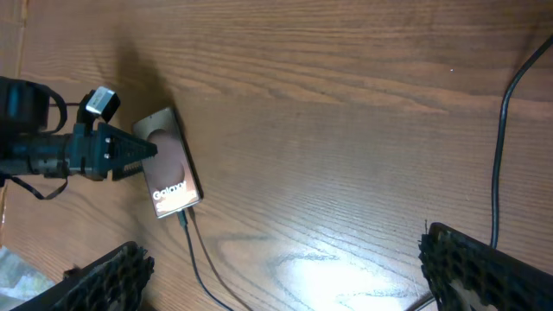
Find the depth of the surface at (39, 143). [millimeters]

358 millimeters

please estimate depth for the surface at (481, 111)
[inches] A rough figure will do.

10 inches

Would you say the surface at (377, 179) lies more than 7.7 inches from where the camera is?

yes

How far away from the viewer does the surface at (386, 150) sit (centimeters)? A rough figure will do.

30 centimeters

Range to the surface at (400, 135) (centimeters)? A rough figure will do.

30 centimeters

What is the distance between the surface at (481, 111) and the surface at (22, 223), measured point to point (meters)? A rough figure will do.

0.94 meters

